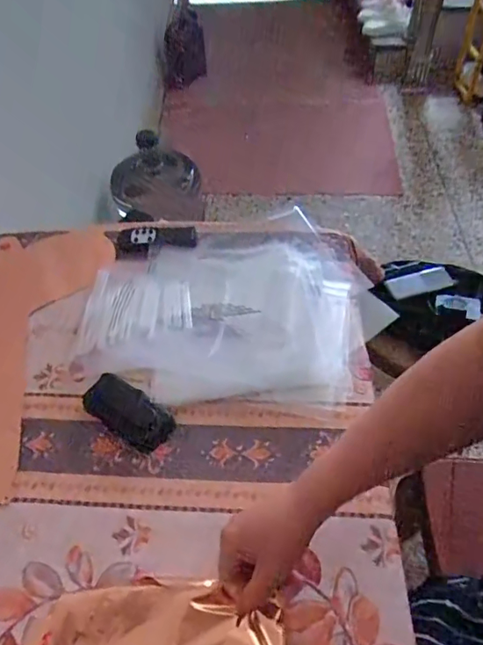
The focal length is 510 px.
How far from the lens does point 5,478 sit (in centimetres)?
52.7

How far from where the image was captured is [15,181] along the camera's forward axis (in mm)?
1743

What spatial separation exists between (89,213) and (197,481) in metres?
1.482

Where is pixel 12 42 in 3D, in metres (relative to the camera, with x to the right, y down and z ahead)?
(-0.615, -0.752, 1.360)

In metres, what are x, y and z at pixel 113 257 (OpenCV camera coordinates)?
(-0.178, -0.090, 0.704)

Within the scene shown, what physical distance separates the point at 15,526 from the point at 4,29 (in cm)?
134.2

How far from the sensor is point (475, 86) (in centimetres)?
173.3

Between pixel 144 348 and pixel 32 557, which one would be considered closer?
pixel 32 557

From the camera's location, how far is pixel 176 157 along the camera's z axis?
1.383 m

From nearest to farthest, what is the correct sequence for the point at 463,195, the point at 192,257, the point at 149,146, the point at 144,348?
the point at 144,348, the point at 192,257, the point at 149,146, the point at 463,195

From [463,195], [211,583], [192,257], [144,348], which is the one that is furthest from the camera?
[463,195]

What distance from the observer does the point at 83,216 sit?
1822 mm

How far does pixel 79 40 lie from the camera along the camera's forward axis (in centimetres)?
136.0

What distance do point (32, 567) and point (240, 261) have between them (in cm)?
42.4

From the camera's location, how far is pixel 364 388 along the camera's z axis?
22.63 inches

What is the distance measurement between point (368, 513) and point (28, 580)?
327mm

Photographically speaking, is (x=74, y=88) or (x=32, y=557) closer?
(x=32, y=557)

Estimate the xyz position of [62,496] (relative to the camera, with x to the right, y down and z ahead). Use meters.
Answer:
(-0.182, 0.178, 0.515)

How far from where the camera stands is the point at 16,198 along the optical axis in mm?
1805

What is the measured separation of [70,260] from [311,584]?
523 millimetres

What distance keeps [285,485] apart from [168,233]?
0.383 m

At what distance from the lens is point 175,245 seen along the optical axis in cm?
70.4
